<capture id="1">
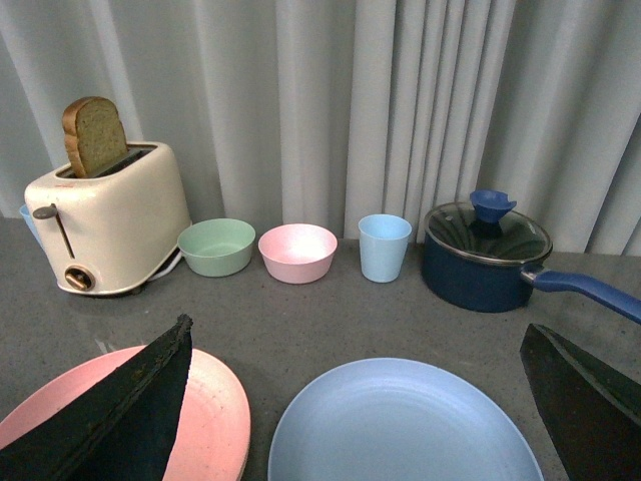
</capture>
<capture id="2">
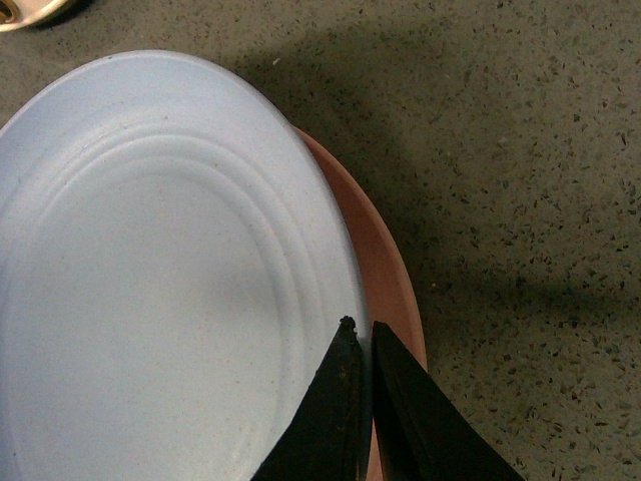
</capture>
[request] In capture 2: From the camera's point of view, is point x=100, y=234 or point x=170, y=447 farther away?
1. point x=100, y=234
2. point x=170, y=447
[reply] 1. point x=100, y=234
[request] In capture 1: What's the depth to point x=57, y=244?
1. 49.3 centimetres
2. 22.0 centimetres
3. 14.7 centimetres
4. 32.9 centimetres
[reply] 1. 49.3 centimetres
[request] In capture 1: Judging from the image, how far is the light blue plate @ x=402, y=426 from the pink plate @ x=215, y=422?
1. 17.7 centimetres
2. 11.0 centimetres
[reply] 1. 17.7 centimetres
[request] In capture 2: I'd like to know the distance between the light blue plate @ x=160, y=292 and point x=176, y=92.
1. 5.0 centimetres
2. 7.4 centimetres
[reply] 2. 7.4 centimetres
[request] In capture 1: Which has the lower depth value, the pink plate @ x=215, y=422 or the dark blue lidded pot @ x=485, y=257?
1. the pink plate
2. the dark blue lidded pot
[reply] 1. the pink plate
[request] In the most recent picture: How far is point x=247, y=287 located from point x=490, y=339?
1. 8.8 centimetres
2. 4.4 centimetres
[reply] 1. 8.8 centimetres
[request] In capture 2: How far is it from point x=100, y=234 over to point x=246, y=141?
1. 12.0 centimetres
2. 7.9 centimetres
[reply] 2. 7.9 centimetres
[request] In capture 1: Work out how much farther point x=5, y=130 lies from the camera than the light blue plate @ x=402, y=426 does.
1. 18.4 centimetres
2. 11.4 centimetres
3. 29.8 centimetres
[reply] 3. 29.8 centimetres
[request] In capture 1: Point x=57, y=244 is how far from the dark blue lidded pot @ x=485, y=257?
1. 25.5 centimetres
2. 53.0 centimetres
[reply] 2. 53.0 centimetres
